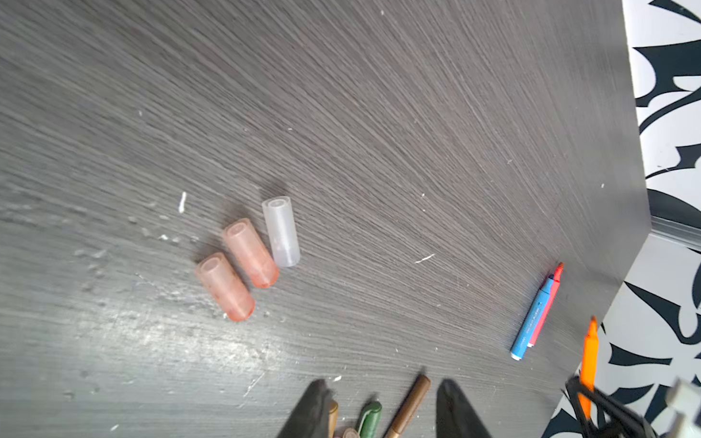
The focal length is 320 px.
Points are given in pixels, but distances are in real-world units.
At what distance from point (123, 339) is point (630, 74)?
0.57m

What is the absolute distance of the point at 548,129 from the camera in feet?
1.05

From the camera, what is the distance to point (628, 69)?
382 mm

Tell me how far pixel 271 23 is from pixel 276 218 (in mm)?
91

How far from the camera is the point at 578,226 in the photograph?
44.2cm

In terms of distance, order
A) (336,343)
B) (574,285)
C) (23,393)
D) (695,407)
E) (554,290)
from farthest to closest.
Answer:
(574,285) > (554,290) > (695,407) > (336,343) > (23,393)

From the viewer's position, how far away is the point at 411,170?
0.24 metres

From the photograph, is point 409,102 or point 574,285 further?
point 574,285

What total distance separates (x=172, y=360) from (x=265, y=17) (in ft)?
0.57

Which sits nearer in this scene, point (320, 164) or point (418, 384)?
point (320, 164)

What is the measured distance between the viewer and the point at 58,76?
0.13 metres

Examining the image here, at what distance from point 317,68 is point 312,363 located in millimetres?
188

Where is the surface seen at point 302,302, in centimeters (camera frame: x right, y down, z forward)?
(-3.1, 5.3, 22.1)

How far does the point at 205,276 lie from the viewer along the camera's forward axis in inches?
6.61

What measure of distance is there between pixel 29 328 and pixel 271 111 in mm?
137

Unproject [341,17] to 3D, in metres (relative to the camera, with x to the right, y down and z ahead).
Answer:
(-0.004, -0.103, 0.176)

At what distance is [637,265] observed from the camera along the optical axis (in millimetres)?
723

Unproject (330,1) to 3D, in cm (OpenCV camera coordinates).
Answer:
(-1.0, -10.7, 17.1)

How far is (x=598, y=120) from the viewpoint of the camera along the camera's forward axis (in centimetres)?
37.8

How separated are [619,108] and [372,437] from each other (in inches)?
19.13

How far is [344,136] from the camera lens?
19.9 centimetres

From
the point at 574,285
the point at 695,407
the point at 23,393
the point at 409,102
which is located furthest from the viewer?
the point at 574,285

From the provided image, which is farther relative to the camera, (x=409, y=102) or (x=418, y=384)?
(x=418, y=384)
